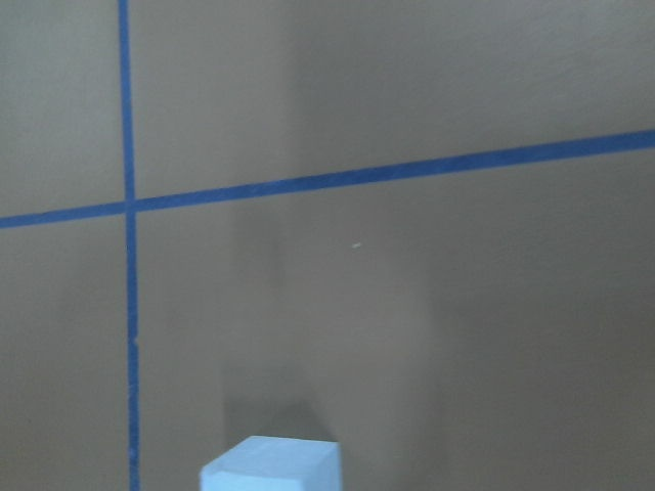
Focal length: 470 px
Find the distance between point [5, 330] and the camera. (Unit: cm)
roughly 42.3 centimeters

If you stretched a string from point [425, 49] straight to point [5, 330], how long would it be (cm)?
roughly 42.4 centimeters

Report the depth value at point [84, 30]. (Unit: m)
roughly 0.416 meters

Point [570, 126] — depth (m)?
roughly 0.274 meters

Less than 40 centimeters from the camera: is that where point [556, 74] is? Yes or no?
yes

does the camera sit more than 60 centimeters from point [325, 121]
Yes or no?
no

